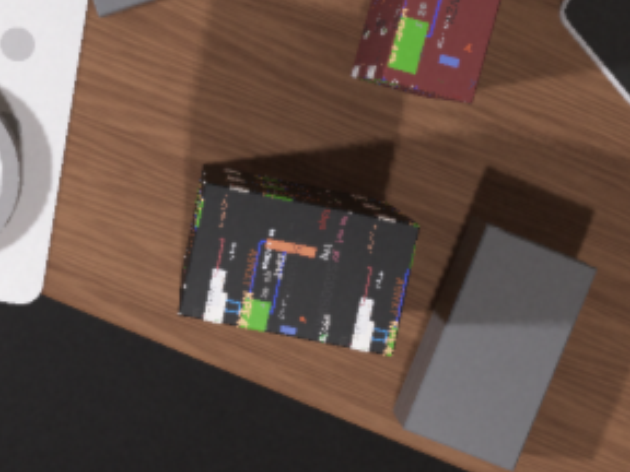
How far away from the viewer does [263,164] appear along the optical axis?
98.6cm

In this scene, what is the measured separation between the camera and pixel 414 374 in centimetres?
97.8

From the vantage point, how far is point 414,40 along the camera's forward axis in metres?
0.81

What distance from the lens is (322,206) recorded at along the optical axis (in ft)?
2.73
